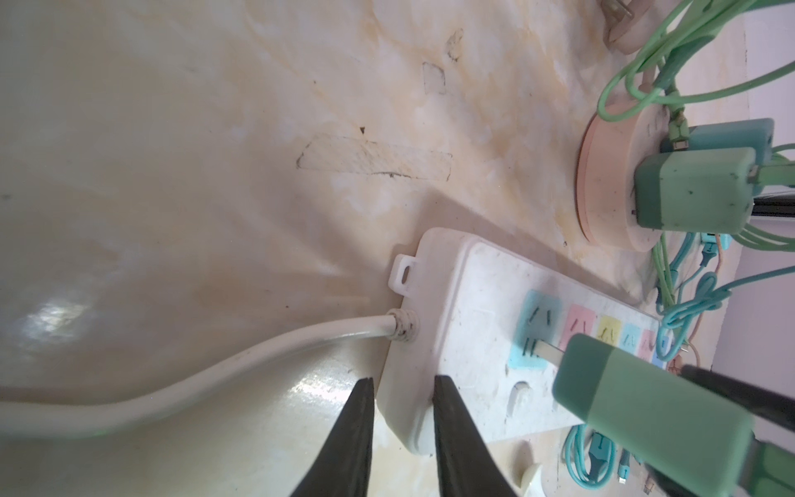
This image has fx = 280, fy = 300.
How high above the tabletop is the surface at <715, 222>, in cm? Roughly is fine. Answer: 6
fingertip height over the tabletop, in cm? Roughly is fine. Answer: 3
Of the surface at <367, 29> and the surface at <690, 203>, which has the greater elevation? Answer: surface at <690, 203>
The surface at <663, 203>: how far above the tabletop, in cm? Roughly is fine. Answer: 4
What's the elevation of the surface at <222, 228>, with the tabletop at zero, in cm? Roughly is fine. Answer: 0
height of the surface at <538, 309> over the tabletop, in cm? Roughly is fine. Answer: 3
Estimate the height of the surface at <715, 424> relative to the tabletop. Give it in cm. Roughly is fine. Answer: 9
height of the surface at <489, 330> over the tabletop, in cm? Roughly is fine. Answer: 3
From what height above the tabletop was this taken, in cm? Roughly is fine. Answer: 10
